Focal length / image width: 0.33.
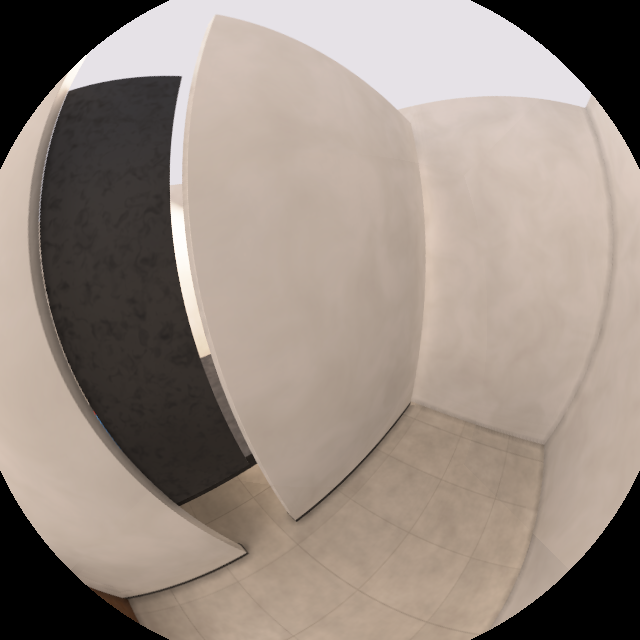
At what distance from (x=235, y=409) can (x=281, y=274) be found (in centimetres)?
38.1

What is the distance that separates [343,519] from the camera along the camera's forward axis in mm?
870

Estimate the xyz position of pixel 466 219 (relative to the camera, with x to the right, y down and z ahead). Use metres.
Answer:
(0.954, -0.654, 1.051)

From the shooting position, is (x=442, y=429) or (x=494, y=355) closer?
(x=494, y=355)

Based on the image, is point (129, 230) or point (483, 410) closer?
point (129, 230)

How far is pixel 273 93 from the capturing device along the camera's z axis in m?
0.354

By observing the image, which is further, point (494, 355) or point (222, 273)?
point (494, 355)

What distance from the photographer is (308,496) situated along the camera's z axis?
87.4 cm

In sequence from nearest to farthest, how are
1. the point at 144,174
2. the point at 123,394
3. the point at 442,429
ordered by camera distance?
the point at 144,174
the point at 123,394
the point at 442,429

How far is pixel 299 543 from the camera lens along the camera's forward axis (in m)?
0.724

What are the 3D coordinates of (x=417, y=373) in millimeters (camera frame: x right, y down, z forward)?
(850, 466, 1687)

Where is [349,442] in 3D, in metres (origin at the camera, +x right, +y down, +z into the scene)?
(0.161, 0.670, 1.027)

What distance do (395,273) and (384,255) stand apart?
14.9 cm

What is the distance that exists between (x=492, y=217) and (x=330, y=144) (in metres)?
1.111

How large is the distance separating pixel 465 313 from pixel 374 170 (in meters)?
1.118

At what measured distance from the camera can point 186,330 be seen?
440 millimetres

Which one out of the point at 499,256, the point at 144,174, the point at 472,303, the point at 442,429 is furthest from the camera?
the point at 442,429

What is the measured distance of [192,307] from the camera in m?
2.499

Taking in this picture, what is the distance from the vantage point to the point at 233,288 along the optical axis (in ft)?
1.484

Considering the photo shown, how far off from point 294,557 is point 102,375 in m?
1.274

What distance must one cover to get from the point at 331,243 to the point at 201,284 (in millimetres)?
414

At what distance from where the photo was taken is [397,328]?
1.134 metres

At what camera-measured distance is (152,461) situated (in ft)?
1.242
